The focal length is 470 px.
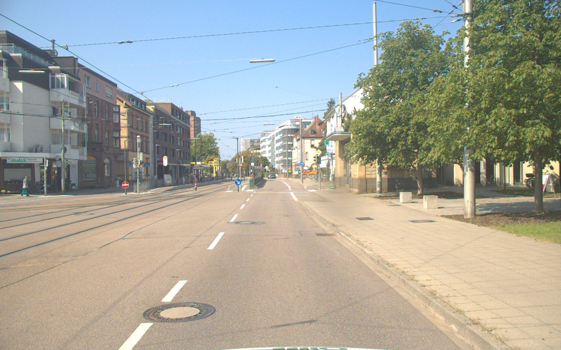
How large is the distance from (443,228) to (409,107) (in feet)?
46.6

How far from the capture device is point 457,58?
1481 centimetres

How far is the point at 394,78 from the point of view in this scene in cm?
2558

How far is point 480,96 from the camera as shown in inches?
542

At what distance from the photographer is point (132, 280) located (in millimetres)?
7130

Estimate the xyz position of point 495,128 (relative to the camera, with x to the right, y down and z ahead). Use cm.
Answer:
(603, -118, 1351)

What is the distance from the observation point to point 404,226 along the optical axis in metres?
13.1

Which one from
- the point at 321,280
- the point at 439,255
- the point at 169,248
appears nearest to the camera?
the point at 321,280

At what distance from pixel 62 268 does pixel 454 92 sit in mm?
11447

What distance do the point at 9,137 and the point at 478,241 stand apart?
1782 inches

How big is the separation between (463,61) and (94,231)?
12555 millimetres

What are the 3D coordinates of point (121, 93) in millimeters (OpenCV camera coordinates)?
(-26694, -12334, 77152)

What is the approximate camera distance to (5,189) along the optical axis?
43892 mm

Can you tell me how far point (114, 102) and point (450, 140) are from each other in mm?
61433

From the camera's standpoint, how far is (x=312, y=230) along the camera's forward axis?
537 inches

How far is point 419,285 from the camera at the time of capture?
6.33 m

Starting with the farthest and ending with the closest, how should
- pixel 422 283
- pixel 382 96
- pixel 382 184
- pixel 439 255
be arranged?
pixel 382 184
pixel 382 96
pixel 439 255
pixel 422 283

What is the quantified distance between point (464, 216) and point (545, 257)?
849 centimetres

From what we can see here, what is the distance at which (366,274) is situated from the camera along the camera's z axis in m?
7.36

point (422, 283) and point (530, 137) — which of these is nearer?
point (422, 283)

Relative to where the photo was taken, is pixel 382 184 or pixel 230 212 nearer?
pixel 230 212

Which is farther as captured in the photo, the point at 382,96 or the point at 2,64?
the point at 2,64

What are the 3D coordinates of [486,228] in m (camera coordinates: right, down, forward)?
(5.08, 1.36, 11.90)
